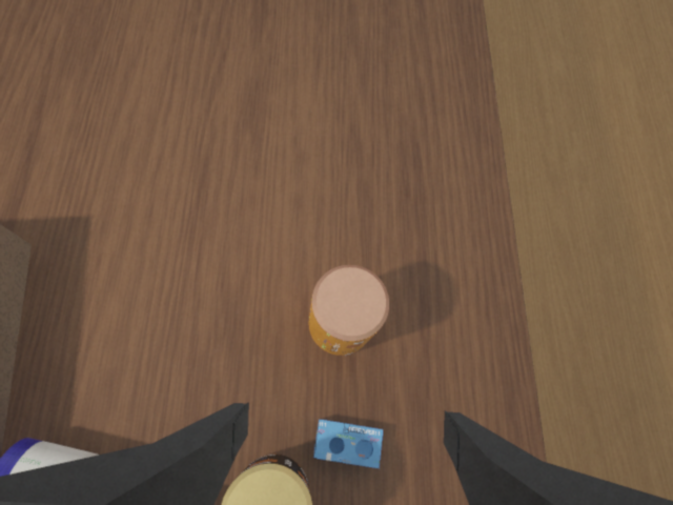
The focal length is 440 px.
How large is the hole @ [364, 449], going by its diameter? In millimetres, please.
19 millimetres

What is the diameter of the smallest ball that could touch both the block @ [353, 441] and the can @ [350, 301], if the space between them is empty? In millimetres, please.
70 millimetres

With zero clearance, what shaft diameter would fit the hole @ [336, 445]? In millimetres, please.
16 millimetres

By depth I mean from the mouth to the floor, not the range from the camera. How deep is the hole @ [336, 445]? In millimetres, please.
13 millimetres

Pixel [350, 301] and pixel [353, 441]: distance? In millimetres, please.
155 millimetres

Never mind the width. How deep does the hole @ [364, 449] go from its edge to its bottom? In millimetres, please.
6 millimetres

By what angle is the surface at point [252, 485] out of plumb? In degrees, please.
90 deg

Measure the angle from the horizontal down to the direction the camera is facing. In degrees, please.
69 deg

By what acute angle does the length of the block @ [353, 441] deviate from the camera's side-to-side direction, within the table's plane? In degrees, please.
9 deg

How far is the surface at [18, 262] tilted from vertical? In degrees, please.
0 deg

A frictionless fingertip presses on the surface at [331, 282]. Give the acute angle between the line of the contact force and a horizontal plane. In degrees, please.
89 deg

